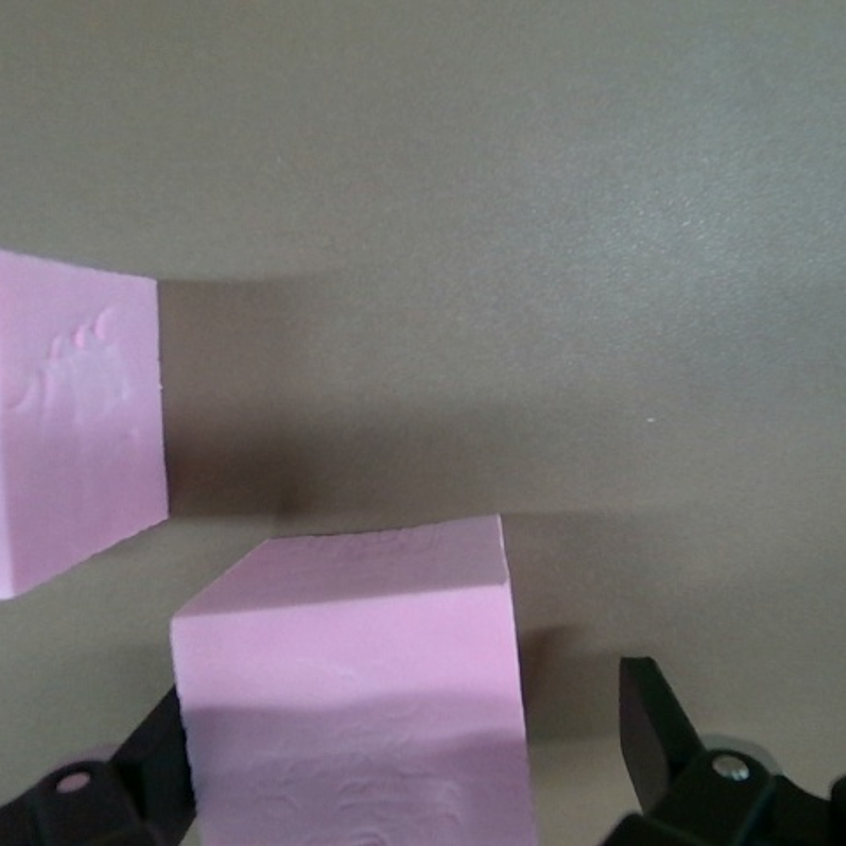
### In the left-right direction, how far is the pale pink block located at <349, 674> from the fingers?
0.4 in left

